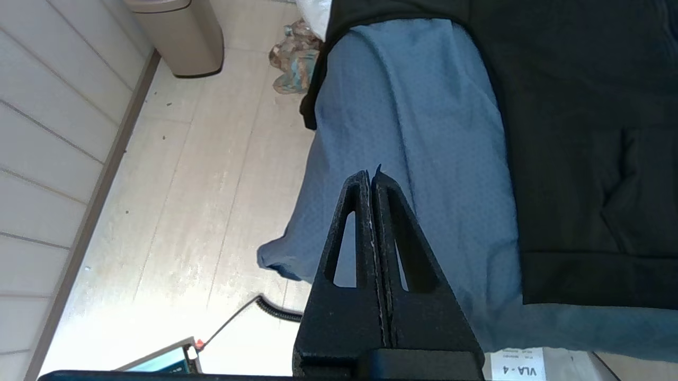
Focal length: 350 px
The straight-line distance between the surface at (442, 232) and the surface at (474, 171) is 3.4 in.
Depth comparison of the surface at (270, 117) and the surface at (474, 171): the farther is the surface at (270, 117).
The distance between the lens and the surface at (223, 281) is 38.6 in.
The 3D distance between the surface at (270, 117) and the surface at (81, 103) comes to 20.4 in.
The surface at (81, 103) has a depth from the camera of 36.6 in.
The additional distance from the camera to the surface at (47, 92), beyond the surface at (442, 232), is 16.9 in.
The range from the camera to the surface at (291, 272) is 21.3 in.
